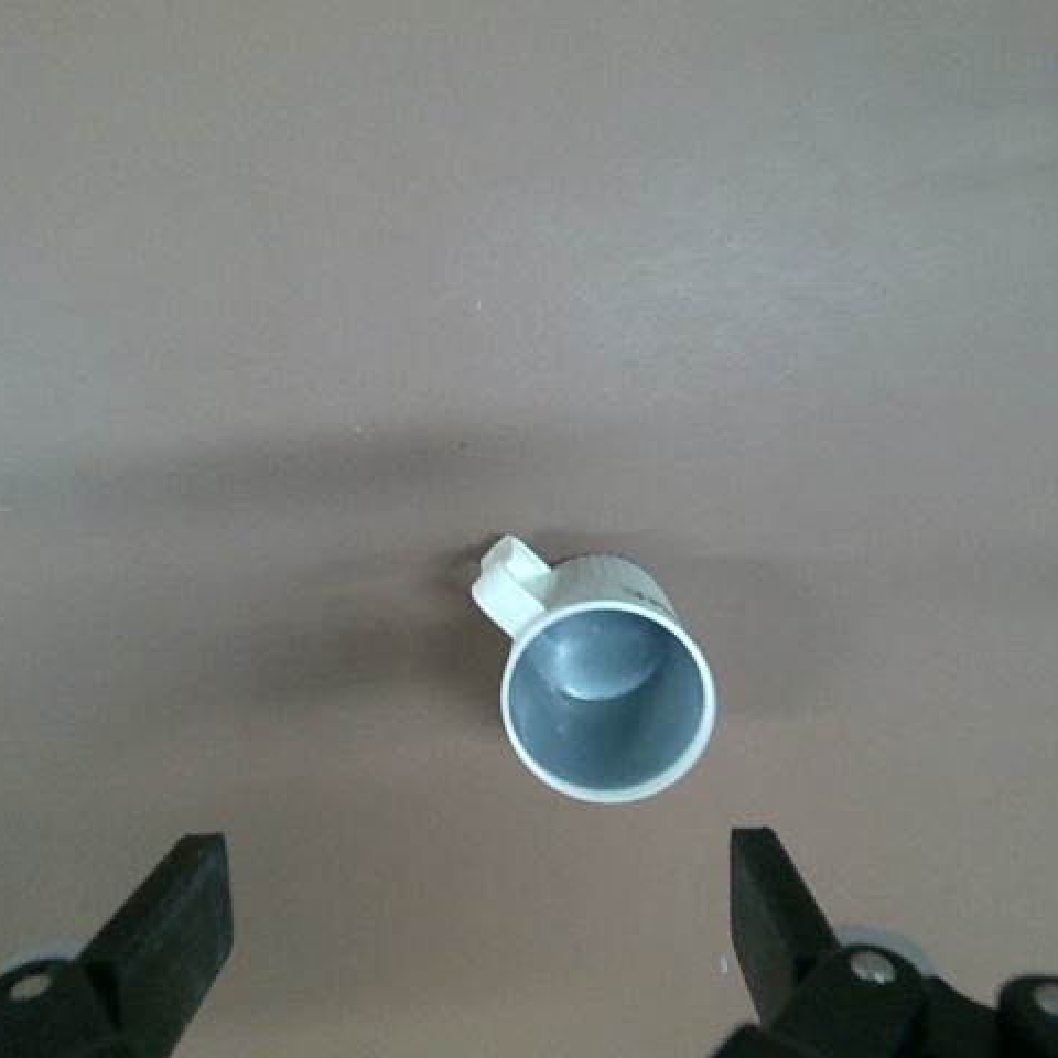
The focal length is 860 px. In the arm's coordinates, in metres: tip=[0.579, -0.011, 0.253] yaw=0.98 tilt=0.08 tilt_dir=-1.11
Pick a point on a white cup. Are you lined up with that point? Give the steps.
White cup: at (609, 684)
Spot straight below the gripper: (526, 593)
Offset right in the picture ≈ 0.036 m
Offset up in the picture ≈ -0.056 m
Picture right, in the arm's axes = (cos(yaw), sin(yaw)) = (cos(0.98), sin(0.98)) = (0.557, 0.830)
Picture up, in the arm's axes = (-sin(yaw), cos(yaw)) = (-0.830, 0.557)
Move = offset right · picture right + offset up · picture up = 0.036 · (0.557, 0.830) + (-0.056) · (-0.830, 0.557) = (0.067, -0.001) m
Target = tip + move = (0.579, -0.011) + (0.067, -0.001) = (0.646, -0.012) m
Distance to move = √(0.067² + (-0.001)²) = 0.067 m
Lined up (within 0.02 m)? 0.067 ≥ 0.02, so no
